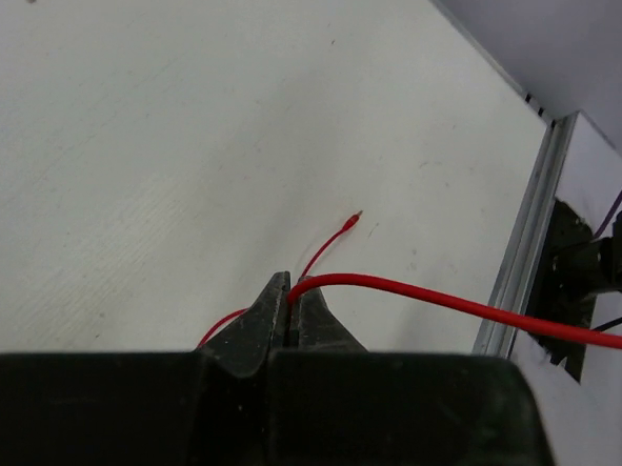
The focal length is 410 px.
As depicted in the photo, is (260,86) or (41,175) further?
(260,86)

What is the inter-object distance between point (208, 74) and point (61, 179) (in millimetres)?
152

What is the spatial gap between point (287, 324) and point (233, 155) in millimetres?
271

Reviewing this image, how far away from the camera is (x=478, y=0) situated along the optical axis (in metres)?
0.579

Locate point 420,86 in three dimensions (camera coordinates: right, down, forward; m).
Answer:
(0.129, -0.172, 0.486)

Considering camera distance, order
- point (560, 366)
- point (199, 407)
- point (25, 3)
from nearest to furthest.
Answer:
point (199, 407)
point (25, 3)
point (560, 366)

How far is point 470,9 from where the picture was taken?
0.591m

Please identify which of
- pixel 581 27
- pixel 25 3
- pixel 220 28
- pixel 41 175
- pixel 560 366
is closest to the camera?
pixel 41 175

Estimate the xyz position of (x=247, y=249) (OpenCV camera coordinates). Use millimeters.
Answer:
(-50, 13, 330)

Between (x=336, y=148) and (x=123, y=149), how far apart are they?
190mm

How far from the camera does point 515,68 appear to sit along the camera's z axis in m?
0.629

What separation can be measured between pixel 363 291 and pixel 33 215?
259 millimetres

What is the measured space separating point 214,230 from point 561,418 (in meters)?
0.420

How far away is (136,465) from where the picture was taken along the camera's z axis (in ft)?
0.098

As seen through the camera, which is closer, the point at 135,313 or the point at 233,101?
the point at 135,313

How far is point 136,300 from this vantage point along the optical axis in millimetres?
282

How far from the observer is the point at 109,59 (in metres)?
0.321

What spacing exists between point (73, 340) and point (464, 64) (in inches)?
21.06

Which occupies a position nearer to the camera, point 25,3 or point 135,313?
point 135,313

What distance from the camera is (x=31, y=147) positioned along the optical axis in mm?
278

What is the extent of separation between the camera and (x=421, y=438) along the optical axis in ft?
0.100

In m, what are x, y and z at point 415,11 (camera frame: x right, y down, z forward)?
(0.132, -0.281, 0.523)

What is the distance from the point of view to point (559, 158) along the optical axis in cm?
59.0
